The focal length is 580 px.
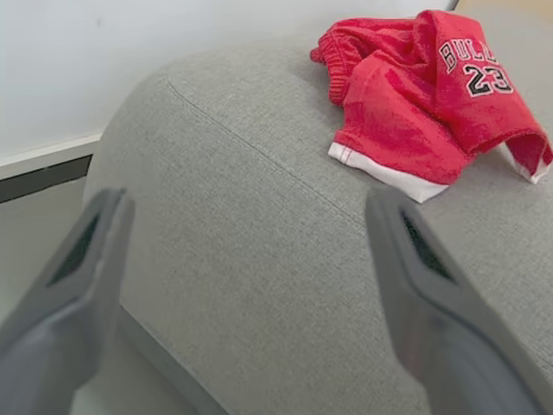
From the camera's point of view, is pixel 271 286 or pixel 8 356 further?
pixel 271 286

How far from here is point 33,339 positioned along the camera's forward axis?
2.99 inches

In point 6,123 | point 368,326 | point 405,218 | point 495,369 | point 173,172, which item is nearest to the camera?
point 495,369

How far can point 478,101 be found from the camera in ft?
1.48

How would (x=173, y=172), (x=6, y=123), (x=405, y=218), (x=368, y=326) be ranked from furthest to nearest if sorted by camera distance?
(x=6, y=123)
(x=173, y=172)
(x=368, y=326)
(x=405, y=218)

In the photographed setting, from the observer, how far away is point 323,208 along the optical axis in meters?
0.44

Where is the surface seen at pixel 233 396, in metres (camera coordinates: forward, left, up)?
(0.511, 0.037, -0.162)

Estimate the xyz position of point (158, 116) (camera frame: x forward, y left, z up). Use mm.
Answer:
(500, 104, 80)

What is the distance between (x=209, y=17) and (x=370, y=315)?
61.1 centimetres

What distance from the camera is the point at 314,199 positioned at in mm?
445

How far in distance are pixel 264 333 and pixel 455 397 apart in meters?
0.40

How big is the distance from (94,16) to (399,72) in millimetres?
414

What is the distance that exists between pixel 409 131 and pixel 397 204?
0.36 m

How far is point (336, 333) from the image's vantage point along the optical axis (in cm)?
43.1

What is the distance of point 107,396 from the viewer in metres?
0.61

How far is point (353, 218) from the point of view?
43.6 cm

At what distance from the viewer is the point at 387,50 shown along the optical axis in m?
0.51

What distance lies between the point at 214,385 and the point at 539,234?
297mm

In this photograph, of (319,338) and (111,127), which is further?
(111,127)

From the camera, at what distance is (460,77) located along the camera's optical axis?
0.47m

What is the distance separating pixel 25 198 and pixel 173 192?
0.39 m

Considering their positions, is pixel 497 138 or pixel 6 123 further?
pixel 6 123

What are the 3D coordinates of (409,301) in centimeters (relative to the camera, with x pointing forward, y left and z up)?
(8.6, -1.9, -1.3)
